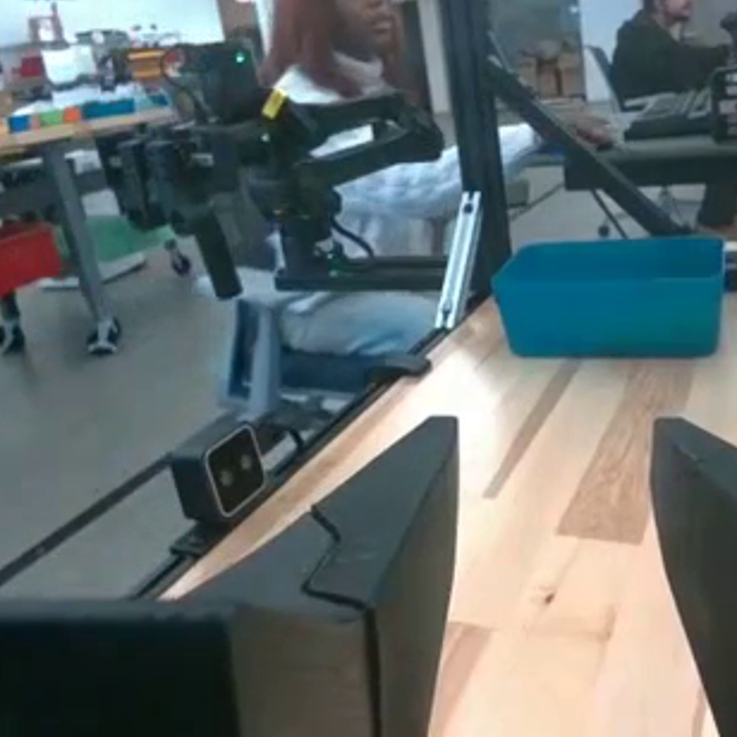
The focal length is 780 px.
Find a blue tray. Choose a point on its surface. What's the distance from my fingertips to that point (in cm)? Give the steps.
Where the fingertips would meet: pixel (559, 442), depth ≈ 10.9 cm
Blue tray: pixel (608, 295), depth ≈ 60.5 cm
Ahead = object depth − fingertip depth = 60.5 − 10.9 = 49.6 cm
Right of the fingertips ≈ 8.7 cm
Down from the fingertips ≈ -3.0 cm
Straight-line distance = √(ahead² + right² + down²) = √(49.6² + 8.7² + (-3.0)²) = 50.4 cm
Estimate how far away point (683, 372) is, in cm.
58.3
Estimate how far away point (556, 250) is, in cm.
72.4
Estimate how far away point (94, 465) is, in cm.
234.1
